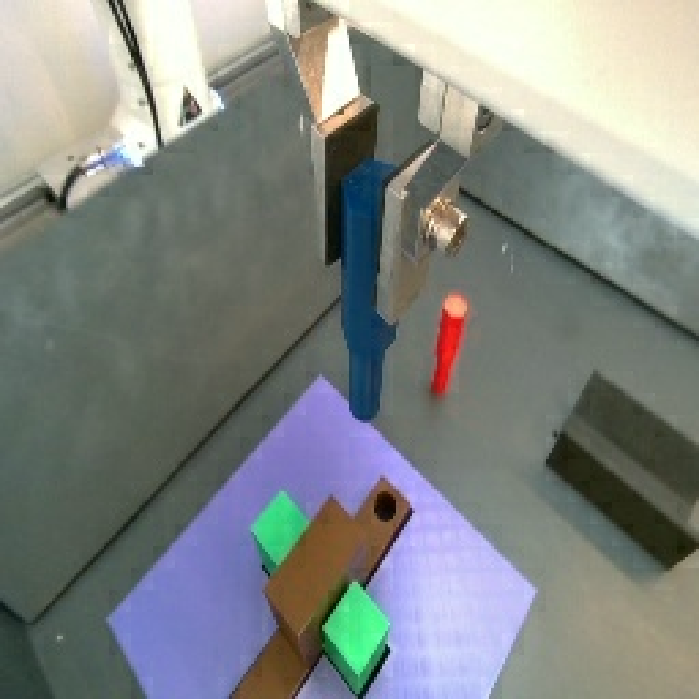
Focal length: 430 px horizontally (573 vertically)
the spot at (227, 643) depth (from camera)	309 mm
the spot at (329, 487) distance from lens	365 mm
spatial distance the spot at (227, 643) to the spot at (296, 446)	129 mm
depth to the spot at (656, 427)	412 mm
